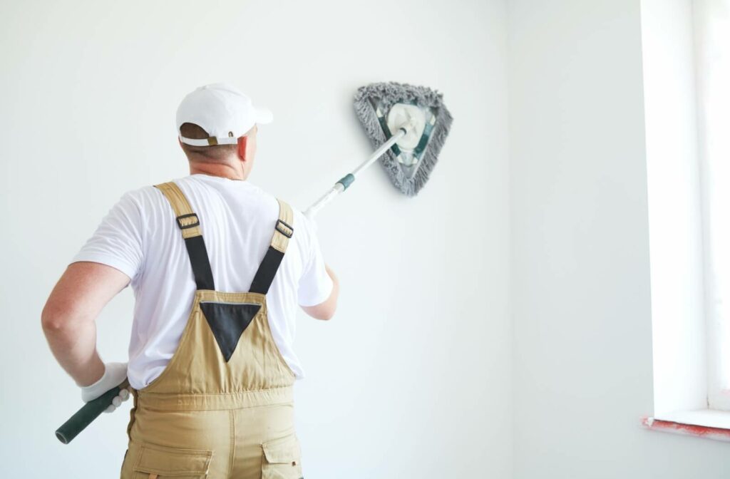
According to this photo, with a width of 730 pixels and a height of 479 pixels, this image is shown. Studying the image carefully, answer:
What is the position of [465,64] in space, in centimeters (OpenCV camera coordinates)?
(35, -60, 246)

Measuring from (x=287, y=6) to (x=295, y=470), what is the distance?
4.45 ft

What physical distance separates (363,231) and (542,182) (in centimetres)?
67

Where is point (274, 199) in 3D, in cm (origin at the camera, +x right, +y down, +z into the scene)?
(-17, -7, 133)

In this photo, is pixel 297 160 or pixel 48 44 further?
pixel 297 160

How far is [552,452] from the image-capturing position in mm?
2279

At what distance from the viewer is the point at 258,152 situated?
196 centimetres

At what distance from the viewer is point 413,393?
86.9 inches

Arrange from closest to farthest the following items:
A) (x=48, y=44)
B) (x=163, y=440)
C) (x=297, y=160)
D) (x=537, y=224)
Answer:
(x=163, y=440), (x=48, y=44), (x=297, y=160), (x=537, y=224)

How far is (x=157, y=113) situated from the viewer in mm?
1806

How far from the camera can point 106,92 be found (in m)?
1.74

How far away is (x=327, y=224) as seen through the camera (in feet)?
6.82

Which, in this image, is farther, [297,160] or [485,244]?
[485,244]

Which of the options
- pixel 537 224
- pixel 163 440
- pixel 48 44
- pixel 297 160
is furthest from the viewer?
pixel 537 224

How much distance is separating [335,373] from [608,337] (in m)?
0.82

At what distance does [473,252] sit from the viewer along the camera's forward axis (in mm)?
2393

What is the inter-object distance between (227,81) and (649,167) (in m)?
1.22

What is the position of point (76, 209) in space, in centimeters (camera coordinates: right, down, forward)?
(-68, -7, 168)

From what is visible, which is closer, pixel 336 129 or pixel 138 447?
pixel 138 447

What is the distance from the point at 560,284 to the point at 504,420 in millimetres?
502

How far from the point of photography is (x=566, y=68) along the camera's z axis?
235 cm

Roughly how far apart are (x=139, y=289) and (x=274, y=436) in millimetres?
342

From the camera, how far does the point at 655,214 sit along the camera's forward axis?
207 centimetres
